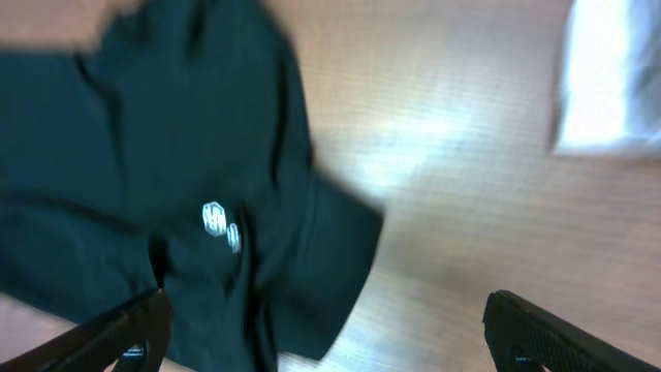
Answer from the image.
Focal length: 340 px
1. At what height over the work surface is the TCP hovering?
The tips are 7 in up.
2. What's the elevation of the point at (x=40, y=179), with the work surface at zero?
It's 0 in up.
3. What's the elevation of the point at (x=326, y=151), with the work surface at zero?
Its height is 0 in.
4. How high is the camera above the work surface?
It's 11 in up.
